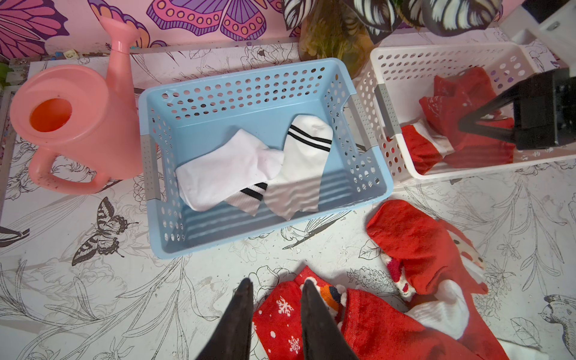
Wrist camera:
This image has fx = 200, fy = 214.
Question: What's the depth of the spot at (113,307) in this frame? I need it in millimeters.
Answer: 266mm.

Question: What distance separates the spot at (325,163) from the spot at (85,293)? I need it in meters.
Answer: 0.385m.

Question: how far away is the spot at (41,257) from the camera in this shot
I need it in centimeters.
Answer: 27.5cm.

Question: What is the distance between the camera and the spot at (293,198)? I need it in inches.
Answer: 12.5in.

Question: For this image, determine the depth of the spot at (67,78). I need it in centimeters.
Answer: 22.2cm.

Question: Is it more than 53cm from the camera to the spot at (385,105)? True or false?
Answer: False.

